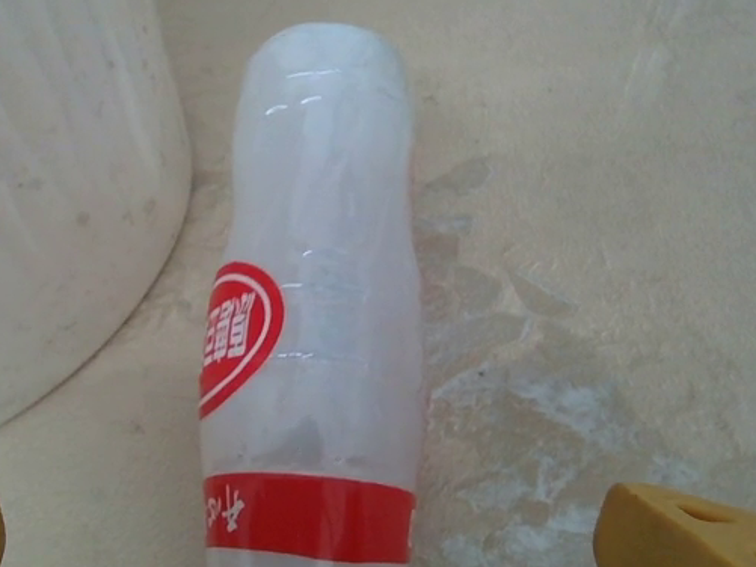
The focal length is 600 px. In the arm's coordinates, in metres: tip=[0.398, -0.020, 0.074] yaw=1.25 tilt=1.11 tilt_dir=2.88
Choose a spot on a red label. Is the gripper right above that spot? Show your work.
Red label: at (246, 335)
Going straight down, the gripper lands at: (310, 545)
Offset right in the picture ≈ -0.012 m
Offset up in the picture ≈ 0.040 m
Picture right, in the arm's axes = (cos(yaw), sin(yaw)) = (cos(1.25), sin(1.25)) = (0.315, 0.949)
Picture up, in the arm's axes = (-sin(yaw), cos(yaw)) = (-0.949, 0.315)
Move = offset right × picture right + offset up × picture up = -0.012 × (0.315, 0.949) + 0.040 × (-0.949, 0.315) = (-0.042, 0.001) m
Target = tip + move = (0.398, -0.020) + (-0.042, 0.001) = (0.356, -0.019) m
Length of the move = √((-0.042)² + 0.001²) = 0.042 m
Lined up (within 0.02 m)? 0.042 ≥ 0.02, so no
